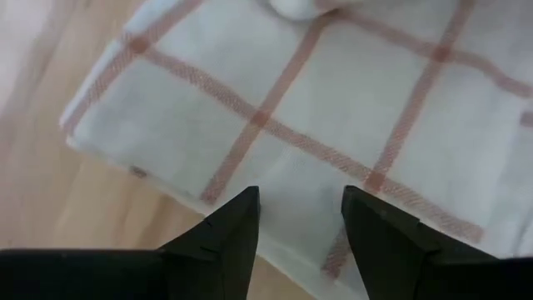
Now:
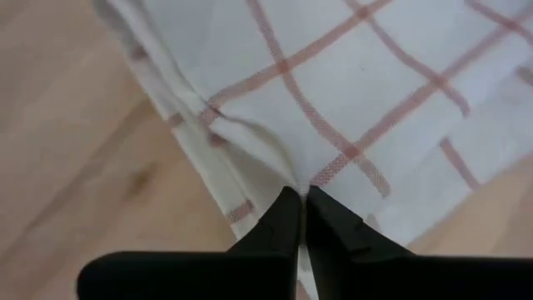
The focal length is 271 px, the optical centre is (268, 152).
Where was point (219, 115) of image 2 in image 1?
hidden
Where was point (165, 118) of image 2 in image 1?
hidden
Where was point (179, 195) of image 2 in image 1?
out of view
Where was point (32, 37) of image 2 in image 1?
[12, 226]
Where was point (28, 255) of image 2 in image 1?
out of view
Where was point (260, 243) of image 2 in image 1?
on the gripper
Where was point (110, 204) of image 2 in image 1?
out of view
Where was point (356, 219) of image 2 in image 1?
on the gripper
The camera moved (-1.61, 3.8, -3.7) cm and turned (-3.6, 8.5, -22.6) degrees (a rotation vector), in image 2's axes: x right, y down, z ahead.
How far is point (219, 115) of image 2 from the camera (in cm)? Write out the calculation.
In image 1: hidden, so can't triangulate
Estimated depth ≈ 14.1 cm
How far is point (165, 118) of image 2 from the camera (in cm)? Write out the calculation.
In image 1: hidden, so can't triangulate
Estimated depth ≈ 15.1 cm
